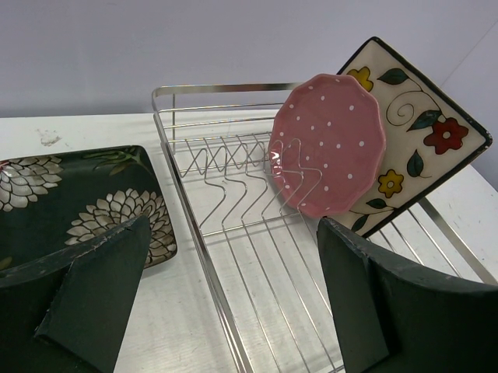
In the left-right direction, how far is the dish rack near [254, 242] from the fingers? I need it in mm. No need to be exact.
Answer: Right by 21 mm.
Say whether the arm needs to shift left or right to align with the pink dotted plate near [327, 141].
Answer: Right.
Quick one: lateral offset from the jaws to the black floral square plate near [61, 200]? I need it in mm. No need to be exact.
Answer: Left by 228 mm.
Report the distance the black floral square plate near [61, 200] lies ahead of the fingertips along the gripper's heading. I need it in mm. No need to be exact.
Answer: 151 mm.
What distance along the pointing axis separates the jaws from the dish rack near [254, 242]? I need it in mm. No need to be exact.
Answer: 132 mm.
